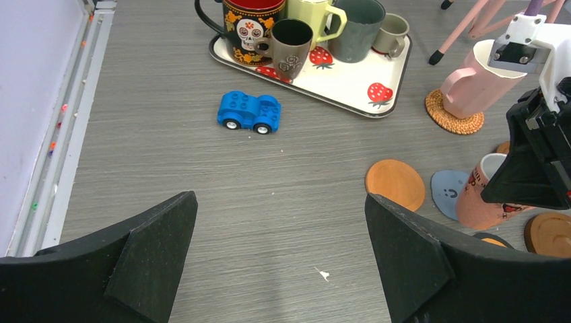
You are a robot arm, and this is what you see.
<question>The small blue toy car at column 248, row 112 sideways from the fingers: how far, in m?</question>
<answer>0.051 m left</answer>
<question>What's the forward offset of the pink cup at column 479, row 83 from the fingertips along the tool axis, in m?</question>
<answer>0.285 m</answer>
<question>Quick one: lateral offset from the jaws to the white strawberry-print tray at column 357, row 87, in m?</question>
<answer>0.137 m right</answer>
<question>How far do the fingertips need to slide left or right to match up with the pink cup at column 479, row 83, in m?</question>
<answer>0.295 m right</answer>
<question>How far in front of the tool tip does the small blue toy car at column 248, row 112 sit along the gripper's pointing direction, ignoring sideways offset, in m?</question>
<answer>0.256 m</answer>
